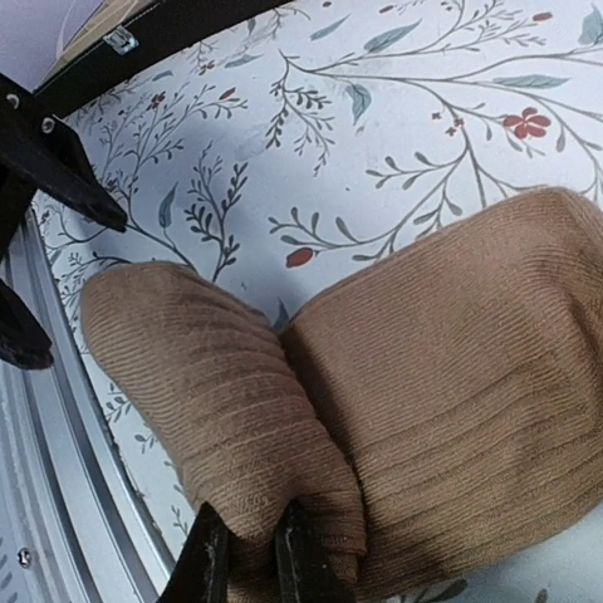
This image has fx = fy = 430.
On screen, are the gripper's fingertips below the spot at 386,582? no
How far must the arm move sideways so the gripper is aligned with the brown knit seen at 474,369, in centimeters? right 5.0cm
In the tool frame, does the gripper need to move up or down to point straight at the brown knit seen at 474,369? up
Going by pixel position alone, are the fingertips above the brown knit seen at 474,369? no
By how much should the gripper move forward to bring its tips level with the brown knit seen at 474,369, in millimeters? approximately 10mm
